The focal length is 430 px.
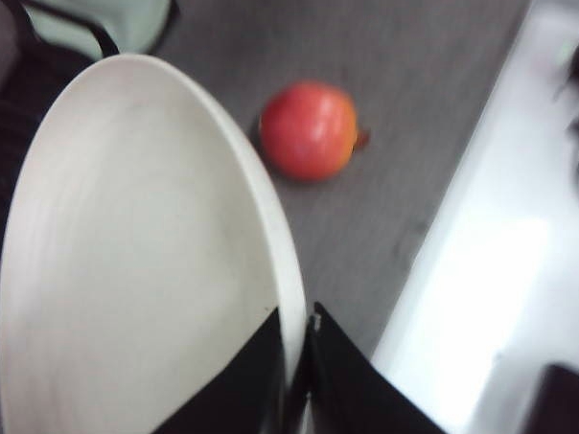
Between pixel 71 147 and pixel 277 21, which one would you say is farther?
pixel 277 21

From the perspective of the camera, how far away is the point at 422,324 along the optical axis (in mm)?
363

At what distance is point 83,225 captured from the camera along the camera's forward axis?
0.713 feet

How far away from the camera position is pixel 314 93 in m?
0.346

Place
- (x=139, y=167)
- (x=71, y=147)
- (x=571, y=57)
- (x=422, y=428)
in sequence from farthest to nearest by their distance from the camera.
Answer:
1. (x=571, y=57)
2. (x=71, y=147)
3. (x=139, y=167)
4. (x=422, y=428)

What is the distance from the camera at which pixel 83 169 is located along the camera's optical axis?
214 mm

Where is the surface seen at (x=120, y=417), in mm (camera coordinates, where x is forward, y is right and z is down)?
(187, -71, 85)

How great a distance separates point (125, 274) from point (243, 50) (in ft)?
0.993

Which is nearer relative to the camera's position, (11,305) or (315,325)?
(315,325)

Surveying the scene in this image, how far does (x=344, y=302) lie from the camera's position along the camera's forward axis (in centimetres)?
37.2

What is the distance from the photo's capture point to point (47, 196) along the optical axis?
228mm

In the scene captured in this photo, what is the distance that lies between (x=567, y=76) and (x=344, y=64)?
0.671 feet

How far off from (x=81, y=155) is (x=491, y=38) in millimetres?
378

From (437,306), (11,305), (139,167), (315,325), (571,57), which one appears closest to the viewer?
(315,325)

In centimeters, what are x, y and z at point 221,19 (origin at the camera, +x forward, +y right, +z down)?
(43.8, -6.7, -19.8)

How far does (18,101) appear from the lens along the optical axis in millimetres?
433

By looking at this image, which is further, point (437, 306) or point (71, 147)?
point (437, 306)

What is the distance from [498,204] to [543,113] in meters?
0.097

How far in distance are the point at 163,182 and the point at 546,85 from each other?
0.377 metres

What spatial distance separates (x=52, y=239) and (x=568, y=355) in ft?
1.249

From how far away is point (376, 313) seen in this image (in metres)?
0.367

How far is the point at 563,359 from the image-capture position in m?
0.348

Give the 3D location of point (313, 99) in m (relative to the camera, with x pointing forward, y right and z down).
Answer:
(0.342, 0.019, -0.093)
